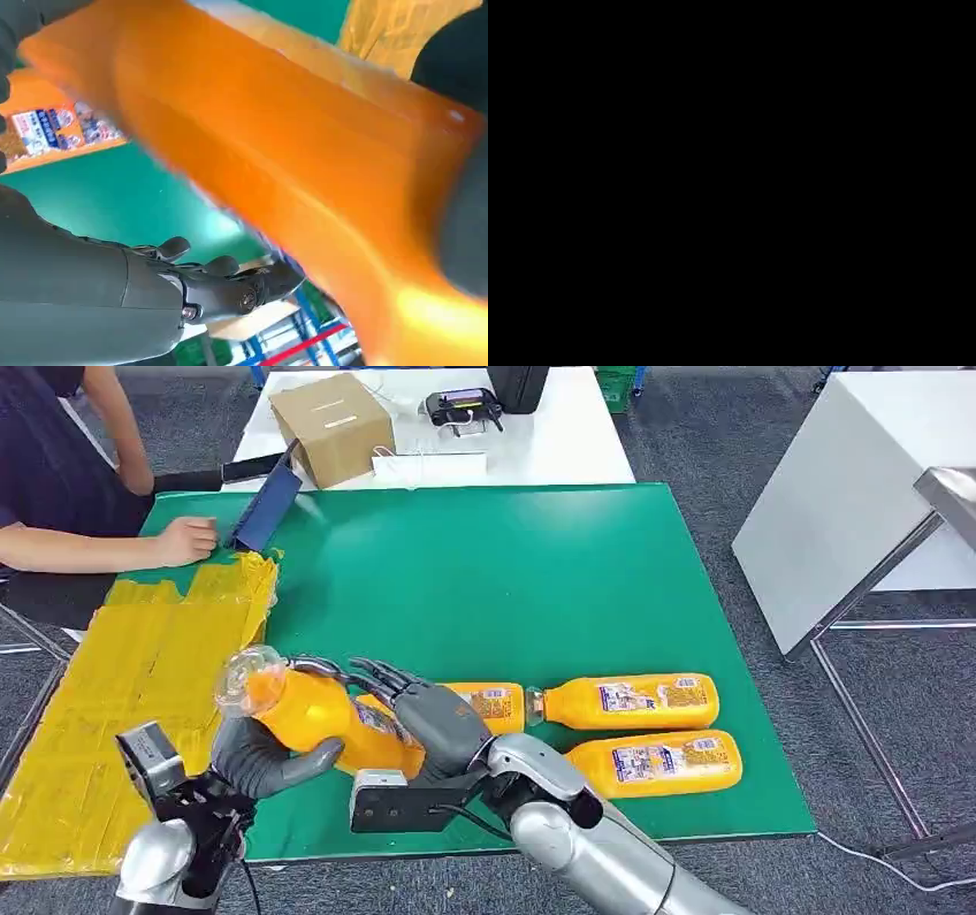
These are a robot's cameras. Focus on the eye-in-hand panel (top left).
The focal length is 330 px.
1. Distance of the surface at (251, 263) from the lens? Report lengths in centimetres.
95.2 centimetres
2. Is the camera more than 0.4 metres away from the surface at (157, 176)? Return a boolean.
true
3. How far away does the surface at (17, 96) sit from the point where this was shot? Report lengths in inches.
10.0 inches
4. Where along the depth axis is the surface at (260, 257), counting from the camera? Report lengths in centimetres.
94.6 centimetres
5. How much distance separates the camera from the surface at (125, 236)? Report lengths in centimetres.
58.1 centimetres
